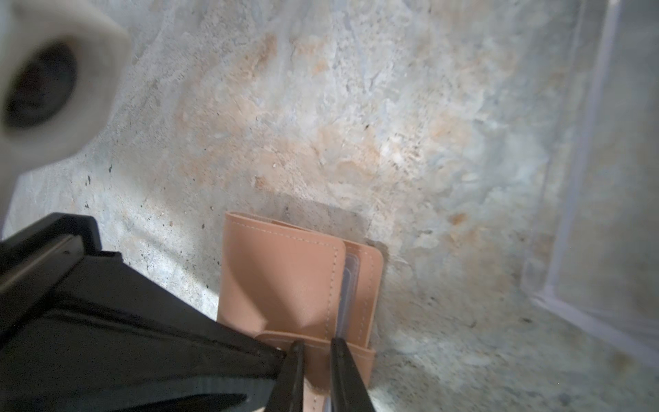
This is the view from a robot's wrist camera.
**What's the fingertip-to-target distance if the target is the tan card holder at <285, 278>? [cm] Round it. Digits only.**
4

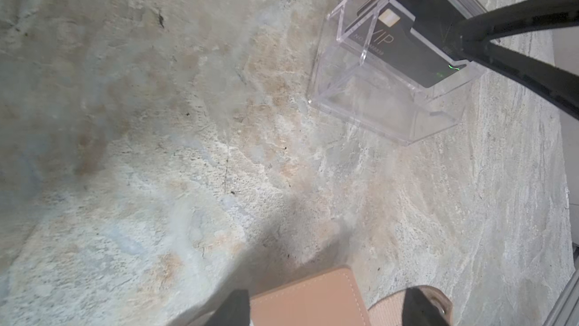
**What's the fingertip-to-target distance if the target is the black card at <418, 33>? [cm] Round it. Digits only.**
14

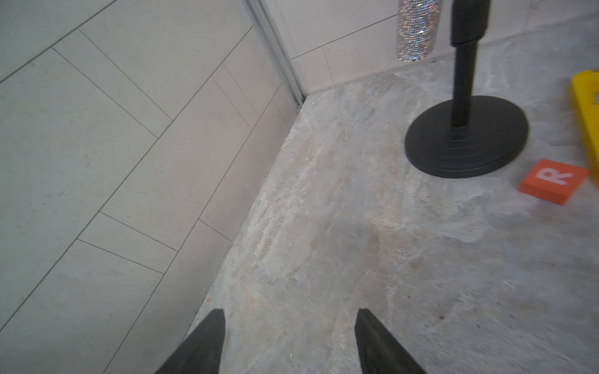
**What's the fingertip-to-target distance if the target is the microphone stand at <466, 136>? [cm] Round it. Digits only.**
28

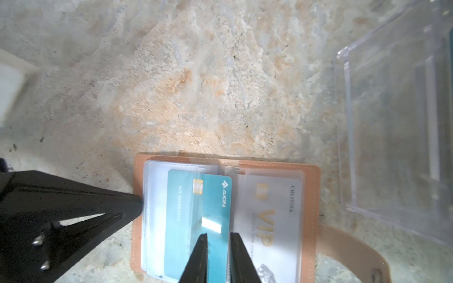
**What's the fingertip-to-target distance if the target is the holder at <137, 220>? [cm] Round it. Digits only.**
11

